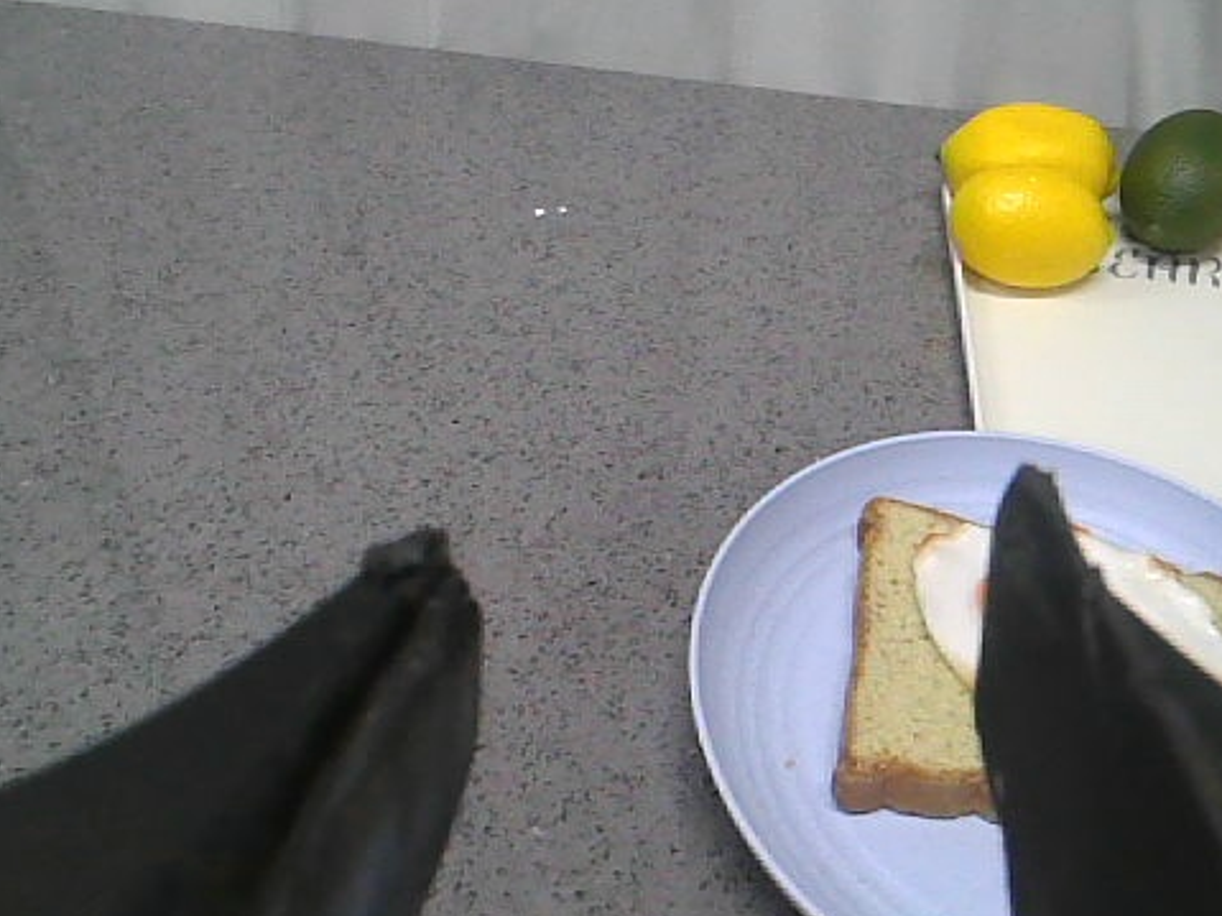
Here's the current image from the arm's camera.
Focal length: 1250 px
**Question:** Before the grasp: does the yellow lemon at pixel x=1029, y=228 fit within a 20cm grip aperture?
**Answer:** Yep

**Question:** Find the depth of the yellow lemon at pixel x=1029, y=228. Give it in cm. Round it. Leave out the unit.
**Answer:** 58

